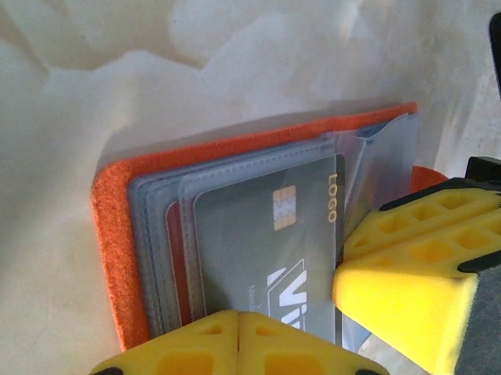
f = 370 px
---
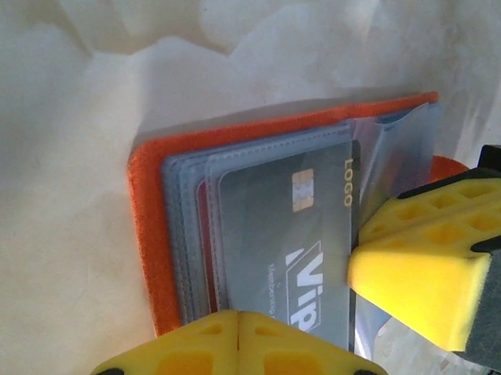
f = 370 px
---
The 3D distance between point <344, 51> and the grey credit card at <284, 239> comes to 67 millimeters.
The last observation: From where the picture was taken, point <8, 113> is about 62 millimeters away.
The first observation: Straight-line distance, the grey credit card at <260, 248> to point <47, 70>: 61 millimeters.
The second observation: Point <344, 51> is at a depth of 124 millimeters.
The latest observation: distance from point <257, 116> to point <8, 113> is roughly 60 millimeters
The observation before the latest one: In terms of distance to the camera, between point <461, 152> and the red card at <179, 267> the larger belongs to point <461, 152>.
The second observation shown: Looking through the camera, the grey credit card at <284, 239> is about 102 millimeters away.
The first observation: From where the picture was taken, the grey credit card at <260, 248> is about 95 millimeters away.
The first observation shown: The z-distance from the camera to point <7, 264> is 63 millimeters.
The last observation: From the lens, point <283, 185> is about 98 millimeters away.
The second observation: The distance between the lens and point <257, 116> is 103 millimeters.
